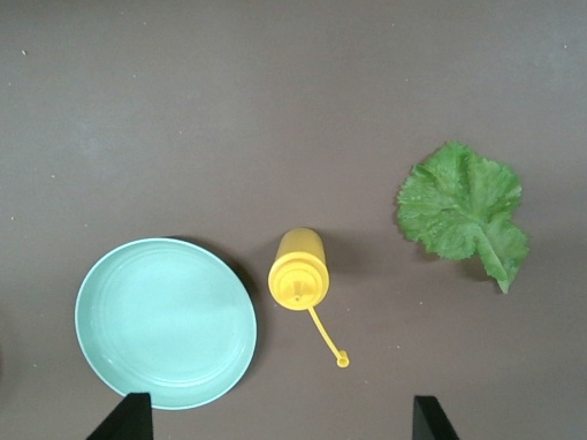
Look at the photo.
1. What's the range from the camera to the yellow squeeze bottle (inches)? Write numbers in words.
Thirteen inches
2. Q: how far are the fingertips from the leaf (inches)? Write numbers in words.
Fourteen inches
